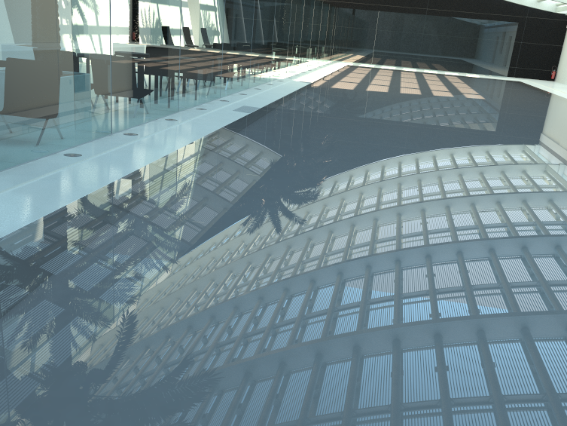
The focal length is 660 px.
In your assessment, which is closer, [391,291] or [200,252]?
[391,291]

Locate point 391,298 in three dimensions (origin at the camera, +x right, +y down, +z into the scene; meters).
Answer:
(0.69, 0.55, 4.15)

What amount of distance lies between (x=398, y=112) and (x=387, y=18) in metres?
22.8

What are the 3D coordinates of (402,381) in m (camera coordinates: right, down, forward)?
(0.58, 0.81, 3.11)

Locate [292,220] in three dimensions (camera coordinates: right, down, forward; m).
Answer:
(0.08, 0.07, 5.73)

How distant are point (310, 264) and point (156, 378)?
1942 millimetres

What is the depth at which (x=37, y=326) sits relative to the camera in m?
3.33

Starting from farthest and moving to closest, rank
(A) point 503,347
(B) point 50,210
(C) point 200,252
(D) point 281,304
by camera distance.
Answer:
(B) point 50,210
(C) point 200,252
(D) point 281,304
(A) point 503,347

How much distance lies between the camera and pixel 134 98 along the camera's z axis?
31.2ft

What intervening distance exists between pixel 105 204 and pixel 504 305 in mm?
3376

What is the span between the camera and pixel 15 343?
123 inches

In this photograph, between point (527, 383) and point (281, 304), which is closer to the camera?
point (527, 383)

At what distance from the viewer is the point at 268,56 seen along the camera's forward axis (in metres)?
19.0

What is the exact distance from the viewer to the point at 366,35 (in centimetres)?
3659

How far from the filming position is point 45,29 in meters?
6.95

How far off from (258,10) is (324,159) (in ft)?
31.0

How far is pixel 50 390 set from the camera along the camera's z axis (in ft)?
9.00

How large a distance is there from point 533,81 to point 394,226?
32.1 m

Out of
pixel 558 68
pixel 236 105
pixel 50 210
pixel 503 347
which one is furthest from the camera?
pixel 558 68

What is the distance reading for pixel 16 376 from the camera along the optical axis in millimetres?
2830

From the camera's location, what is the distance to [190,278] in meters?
4.18

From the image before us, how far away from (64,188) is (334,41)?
106ft

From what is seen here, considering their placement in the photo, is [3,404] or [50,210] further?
[50,210]
